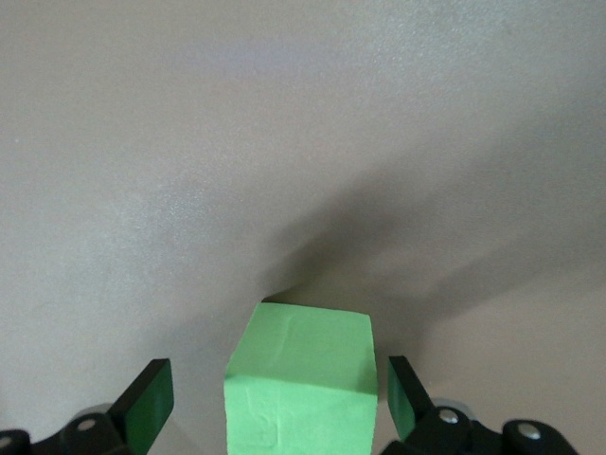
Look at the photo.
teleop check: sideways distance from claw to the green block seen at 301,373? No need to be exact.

right: 1 cm

